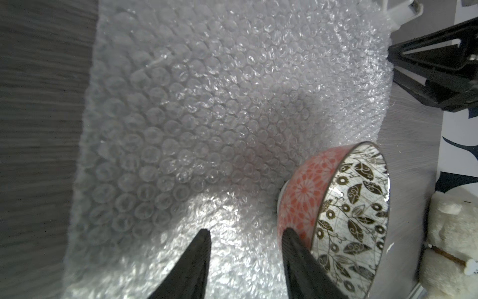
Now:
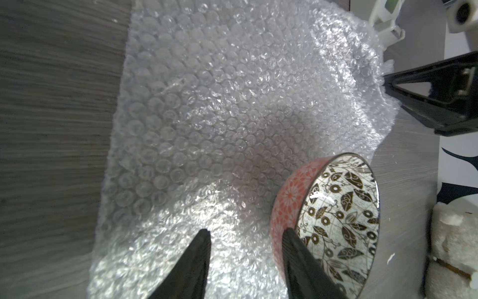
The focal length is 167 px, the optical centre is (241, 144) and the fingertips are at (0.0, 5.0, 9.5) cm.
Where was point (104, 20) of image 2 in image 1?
out of view
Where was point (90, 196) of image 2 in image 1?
[59, 195]
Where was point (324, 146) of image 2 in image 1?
[330, 135]
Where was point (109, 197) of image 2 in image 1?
[84, 191]
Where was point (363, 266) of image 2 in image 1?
[370, 261]
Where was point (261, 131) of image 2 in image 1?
[265, 116]
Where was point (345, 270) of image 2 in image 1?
[352, 266]
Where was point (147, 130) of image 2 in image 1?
[129, 111]
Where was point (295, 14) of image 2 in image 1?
out of view
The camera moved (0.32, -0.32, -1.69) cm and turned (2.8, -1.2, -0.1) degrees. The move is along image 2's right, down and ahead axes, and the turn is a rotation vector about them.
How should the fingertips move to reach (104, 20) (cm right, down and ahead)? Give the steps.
Match in image 1: out of view, so can't triangulate
Estimated depth ≈ 9.5 cm
Right of the camera ≈ -7.9 cm
Down from the camera ≈ -6.6 cm
Offset = (right, down, depth) - fingertips = (-7.9, -6.6, 9.5) - (0.0, 5.0, 9.5) = (-7.9, -11.6, 0.0) cm
Is that point where the fingertips would close? no
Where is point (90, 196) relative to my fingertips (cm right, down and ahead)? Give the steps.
Match in image 1: (59, 195)
Lens distortion: small
With the camera's turn undone = (59, 195) rotated by (-2.8, 1.2, 0.1) degrees = (64, 202)
Shift in x = 64 - 90 = -26 px
Pixels from centre = 64 - 241 = -177 px
Depth = (focal length * move right - pixels from centre * move ahead) / shift = (167 * 0.32 - (-177) * (-1.69)) / (-26) = (53.44 - 299.13) / (-26) = -245.69 / (-26) = 9.4 cm
Right of the camera ≈ -8.5 cm
Down from the camera ≈ 2.7 cm
Offset = (right, down, depth) - fingertips = (-8.5, 2.7, 9.4) - (0.0, 5.0, 9.5) = (-8.5, -2.3, -0.1) cm
Is that point where the fingertips would close? no
